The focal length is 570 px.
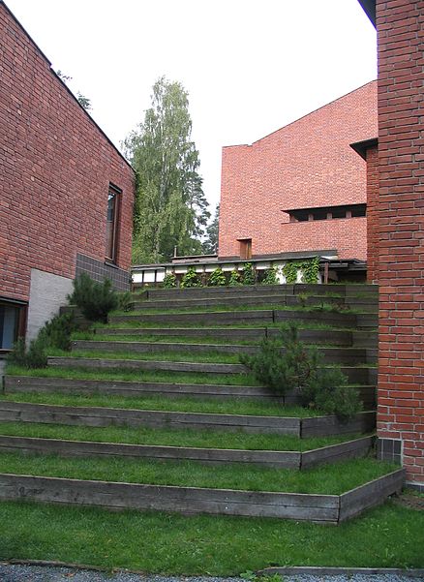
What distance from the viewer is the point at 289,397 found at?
7055mm

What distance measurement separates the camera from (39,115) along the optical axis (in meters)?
10.6

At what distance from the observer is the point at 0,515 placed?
510 cm

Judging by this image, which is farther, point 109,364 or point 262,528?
point 109,364

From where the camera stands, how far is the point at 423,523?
210 inches

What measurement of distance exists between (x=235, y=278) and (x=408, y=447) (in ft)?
34.9

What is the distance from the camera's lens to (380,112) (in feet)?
23.4

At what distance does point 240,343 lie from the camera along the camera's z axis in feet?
29.1

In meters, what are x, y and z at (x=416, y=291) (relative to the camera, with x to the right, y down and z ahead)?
(2.40, 0.00, 6.70)

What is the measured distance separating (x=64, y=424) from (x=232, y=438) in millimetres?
2129

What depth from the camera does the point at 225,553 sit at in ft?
14.5

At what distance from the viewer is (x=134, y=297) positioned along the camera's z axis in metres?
12.3

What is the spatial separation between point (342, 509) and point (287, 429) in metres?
1.46

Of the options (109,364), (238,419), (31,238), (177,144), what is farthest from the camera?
(177,144)

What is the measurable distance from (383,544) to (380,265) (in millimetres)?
3337

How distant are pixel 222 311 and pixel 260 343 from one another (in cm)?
244

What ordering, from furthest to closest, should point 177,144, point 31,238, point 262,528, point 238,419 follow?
1. point 177,144
2. point 31,238
3. point 238,419
4. point 262,528

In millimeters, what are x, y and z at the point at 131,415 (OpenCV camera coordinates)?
(-963, 1488, 6816)

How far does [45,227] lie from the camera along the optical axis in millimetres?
10719

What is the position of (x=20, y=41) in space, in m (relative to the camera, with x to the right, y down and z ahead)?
(-3.34, -4.36, 9.98)

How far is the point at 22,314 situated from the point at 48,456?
174 inches

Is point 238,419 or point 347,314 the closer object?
point 238,419
